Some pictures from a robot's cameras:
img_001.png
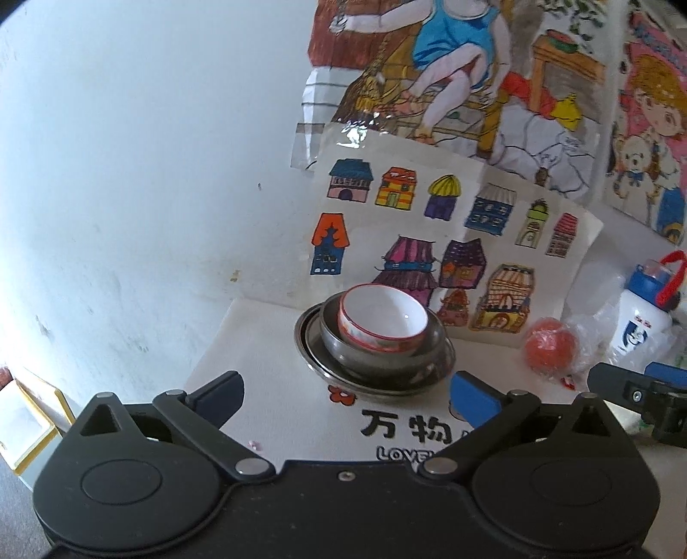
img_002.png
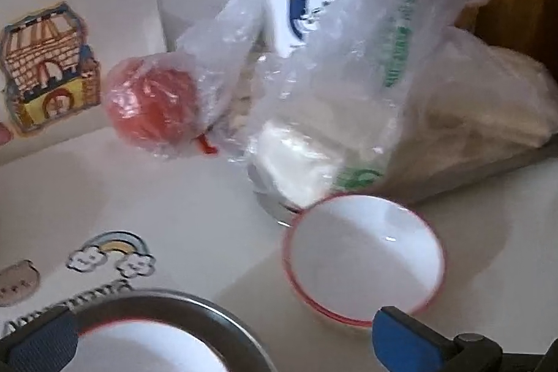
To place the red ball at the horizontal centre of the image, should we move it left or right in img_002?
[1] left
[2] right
2
